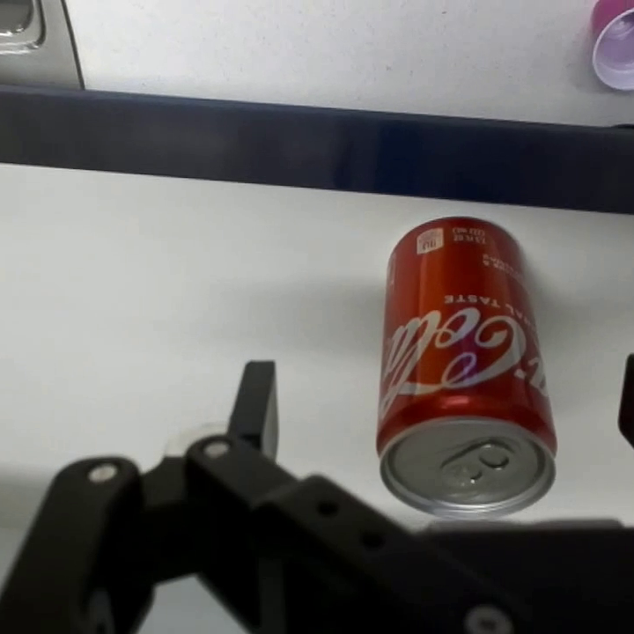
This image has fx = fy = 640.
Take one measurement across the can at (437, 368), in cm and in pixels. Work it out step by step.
Actual size ≈ 5.3 cm
Opposite edges: (381, 368), (542, 368)
Size in the image = 542 − 381 = 161 px
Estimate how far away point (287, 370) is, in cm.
33.2
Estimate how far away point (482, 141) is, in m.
0.286
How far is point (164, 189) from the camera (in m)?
0.264
